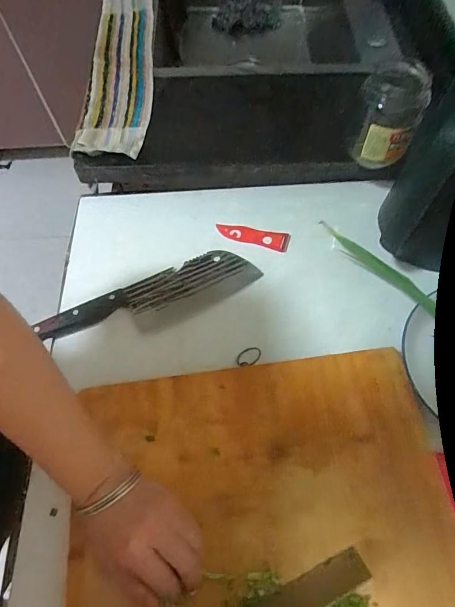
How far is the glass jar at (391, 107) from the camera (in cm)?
49.5
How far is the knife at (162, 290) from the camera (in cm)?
51.8
